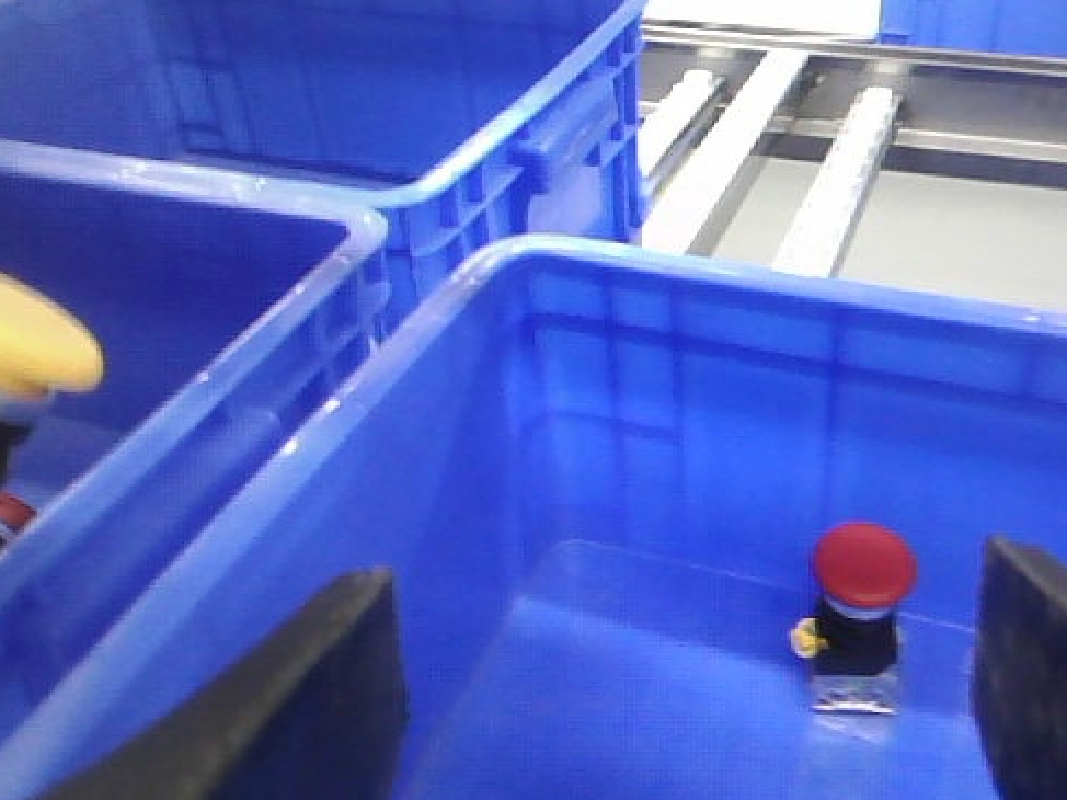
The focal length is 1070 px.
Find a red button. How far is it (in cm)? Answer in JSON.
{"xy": [864, 562], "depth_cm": 38.8}
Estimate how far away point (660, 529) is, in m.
0.48
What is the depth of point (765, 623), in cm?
45.9
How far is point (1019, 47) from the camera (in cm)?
114.8
